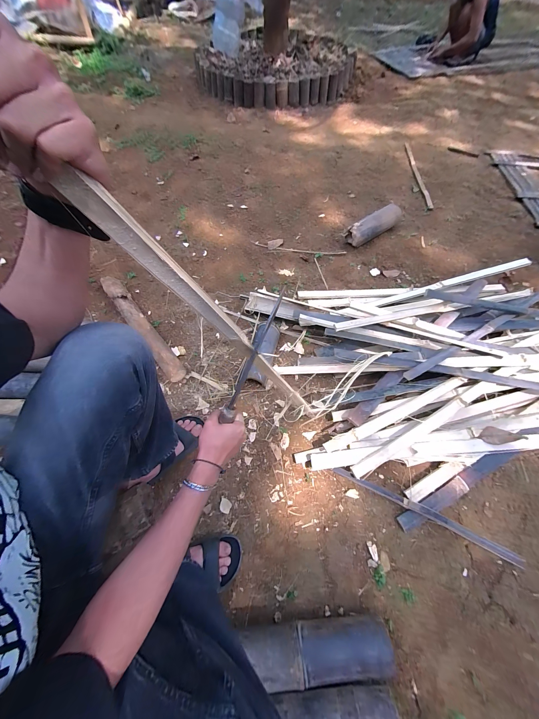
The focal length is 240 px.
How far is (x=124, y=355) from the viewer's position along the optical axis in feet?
1.17

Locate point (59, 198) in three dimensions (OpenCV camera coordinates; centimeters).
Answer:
(-18.4, -14.2, 21.1)

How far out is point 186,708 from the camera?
0.27 m

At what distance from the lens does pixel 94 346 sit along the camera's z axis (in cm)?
34.2

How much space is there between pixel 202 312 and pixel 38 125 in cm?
21.4

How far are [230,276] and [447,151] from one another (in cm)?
193.3

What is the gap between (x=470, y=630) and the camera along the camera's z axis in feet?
1.83

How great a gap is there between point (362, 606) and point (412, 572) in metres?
0.15

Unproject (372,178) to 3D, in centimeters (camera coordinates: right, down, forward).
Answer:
(65.7, -115.9, 154.0)

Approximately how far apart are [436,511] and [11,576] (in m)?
0.85

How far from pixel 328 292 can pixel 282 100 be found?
2.12 meters

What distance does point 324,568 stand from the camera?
0.60 metres

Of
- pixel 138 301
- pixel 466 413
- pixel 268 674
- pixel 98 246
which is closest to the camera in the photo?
pixel 268 674

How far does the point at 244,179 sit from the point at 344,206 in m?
0.66

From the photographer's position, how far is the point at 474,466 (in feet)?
2.31

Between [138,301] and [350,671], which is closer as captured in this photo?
[350,671]

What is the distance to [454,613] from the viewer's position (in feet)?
1.86

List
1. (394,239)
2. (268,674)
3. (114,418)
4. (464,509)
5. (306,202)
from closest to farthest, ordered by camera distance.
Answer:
(114,418)
(268,674)
(464,509)
(394,239)
(306,202)

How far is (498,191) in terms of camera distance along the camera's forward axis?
150.9cm

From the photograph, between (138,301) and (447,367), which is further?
(138,301)

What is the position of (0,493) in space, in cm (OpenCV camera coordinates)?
(-31.0, 15.4, 27.7)

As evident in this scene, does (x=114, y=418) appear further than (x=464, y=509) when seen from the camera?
No

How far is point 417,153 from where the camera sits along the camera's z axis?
1.74 m
